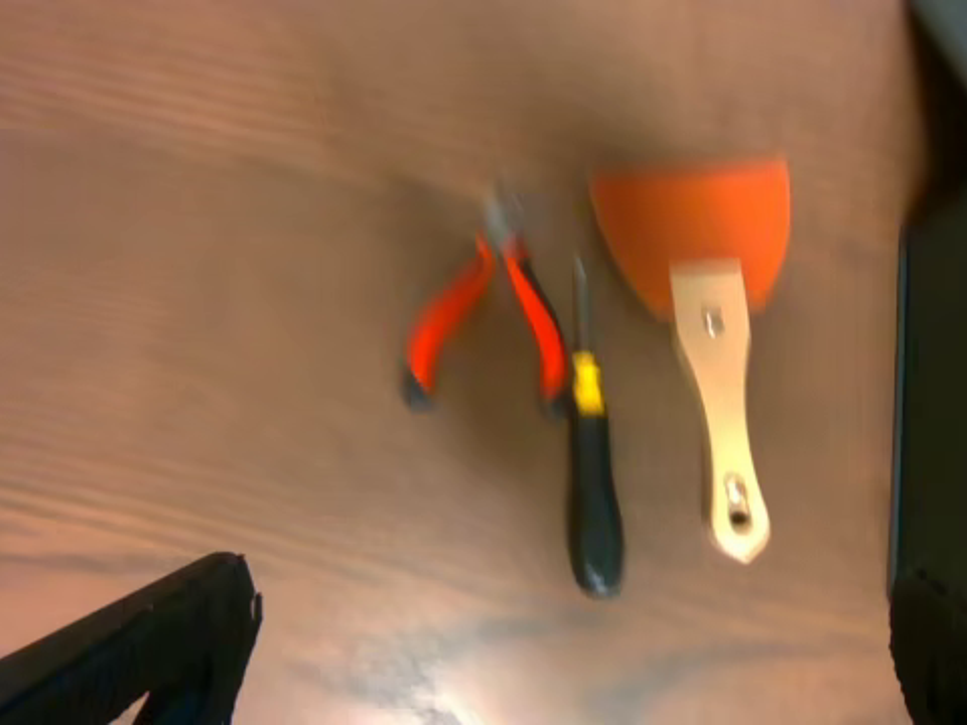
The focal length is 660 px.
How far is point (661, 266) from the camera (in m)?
0.304
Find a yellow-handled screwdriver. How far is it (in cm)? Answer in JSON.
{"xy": [597, 542], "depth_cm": 26.7}
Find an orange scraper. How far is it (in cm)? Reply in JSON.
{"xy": [696, 222], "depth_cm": 31.0}
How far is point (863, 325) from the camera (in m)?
0.317
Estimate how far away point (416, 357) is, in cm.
28.5
